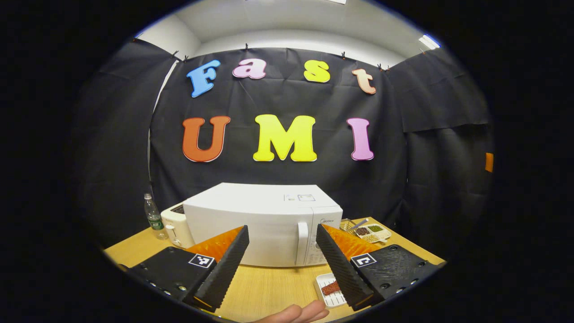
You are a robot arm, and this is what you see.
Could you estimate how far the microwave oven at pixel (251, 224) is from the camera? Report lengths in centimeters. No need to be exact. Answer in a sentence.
The microwave oven at pixel (251, 224) is at a depth of 28 cm.
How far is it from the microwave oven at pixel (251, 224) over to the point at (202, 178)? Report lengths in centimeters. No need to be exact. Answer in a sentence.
The distance separating the microwave oven at pixel (251, 224) and the point at (202, 178) is roughly 54 cm.
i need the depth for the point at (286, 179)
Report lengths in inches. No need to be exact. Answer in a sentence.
The point at (286, 179) appears at a camera distance of 29 in.
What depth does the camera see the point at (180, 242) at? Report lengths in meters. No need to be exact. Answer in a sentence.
The camera is separated from the point at (180, 242) by 0.30 m.
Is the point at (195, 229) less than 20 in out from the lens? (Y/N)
Y
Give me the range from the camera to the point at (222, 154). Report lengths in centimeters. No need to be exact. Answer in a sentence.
The point at (222, 154) has a depth from the camera of 69 cm.
